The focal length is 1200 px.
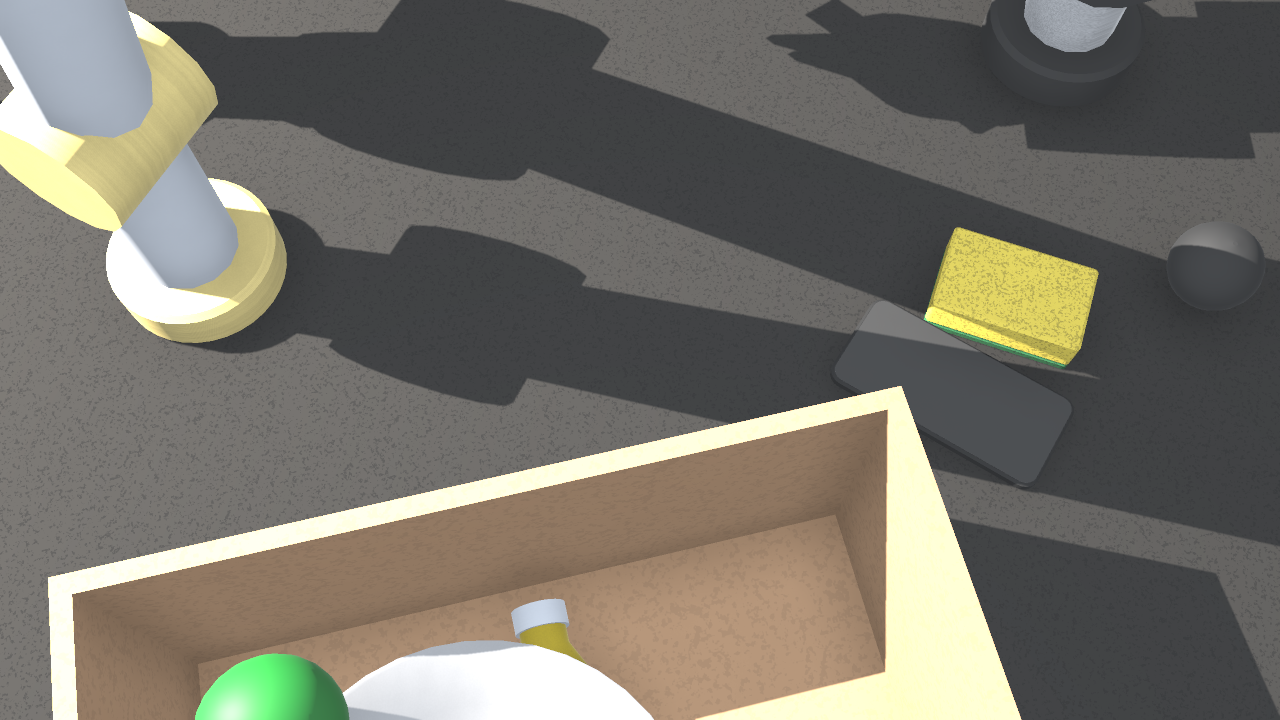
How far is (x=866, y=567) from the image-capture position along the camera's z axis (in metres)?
0.67

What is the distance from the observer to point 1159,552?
71.4 centimetres

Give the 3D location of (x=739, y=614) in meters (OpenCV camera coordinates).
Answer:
(0.058, 0.148, 0.696)

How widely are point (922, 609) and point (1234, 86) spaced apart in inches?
19.96

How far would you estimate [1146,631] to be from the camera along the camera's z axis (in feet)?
2.28

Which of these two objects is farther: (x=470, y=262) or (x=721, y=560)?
(x=470, y=262)

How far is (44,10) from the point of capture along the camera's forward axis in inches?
19.79

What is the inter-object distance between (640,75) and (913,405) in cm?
31.0

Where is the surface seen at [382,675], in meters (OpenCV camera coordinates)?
(-0.126, 0.155, 0.589)

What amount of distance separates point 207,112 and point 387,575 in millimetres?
272

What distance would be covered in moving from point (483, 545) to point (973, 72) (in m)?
0.51

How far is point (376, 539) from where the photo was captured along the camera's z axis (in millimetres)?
563

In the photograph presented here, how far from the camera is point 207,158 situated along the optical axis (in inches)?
32.66

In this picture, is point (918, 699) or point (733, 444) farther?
point (918, 699)

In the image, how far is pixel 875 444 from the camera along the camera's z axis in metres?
0.60

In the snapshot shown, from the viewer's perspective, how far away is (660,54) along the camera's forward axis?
0.87 metres

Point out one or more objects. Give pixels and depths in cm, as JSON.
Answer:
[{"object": "phone", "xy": [956, 393], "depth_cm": 74.8}]

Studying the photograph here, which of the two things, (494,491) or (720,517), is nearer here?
(494,491)
